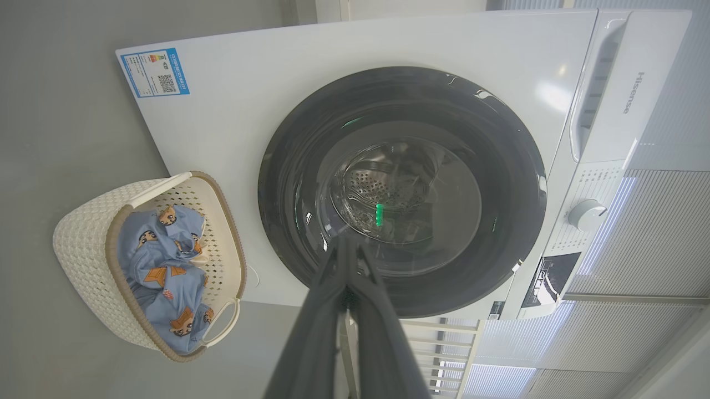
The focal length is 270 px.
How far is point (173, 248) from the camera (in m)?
0.442
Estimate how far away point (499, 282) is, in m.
0.487
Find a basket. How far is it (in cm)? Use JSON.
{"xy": [85, 239], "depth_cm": 32.9}
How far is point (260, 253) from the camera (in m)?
0.603
